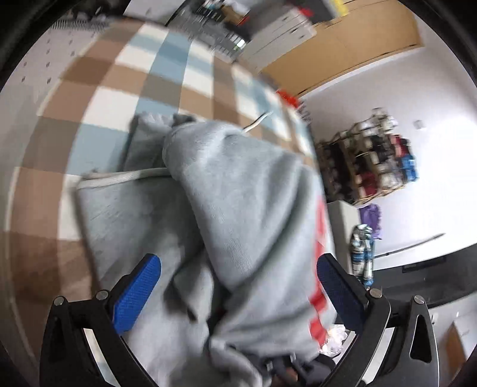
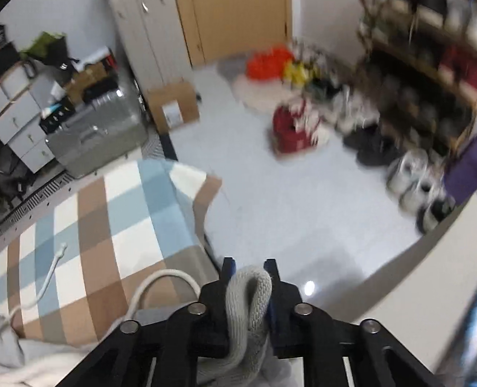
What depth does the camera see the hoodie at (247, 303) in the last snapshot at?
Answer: 3.4 inches
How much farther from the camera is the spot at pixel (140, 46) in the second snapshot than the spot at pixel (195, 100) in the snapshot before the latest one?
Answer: 19.1 inches
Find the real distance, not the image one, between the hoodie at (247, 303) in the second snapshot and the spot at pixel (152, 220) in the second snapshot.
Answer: 8.3 inches
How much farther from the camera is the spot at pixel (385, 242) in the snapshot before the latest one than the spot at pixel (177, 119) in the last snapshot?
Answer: 7.7 inches
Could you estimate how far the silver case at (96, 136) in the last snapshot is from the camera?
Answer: 31.2 inches
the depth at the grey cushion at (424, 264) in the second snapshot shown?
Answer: 6.2 inches
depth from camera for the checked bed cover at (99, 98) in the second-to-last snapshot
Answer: 5.7 inches
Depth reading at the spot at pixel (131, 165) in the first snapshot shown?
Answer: 6.3 inches
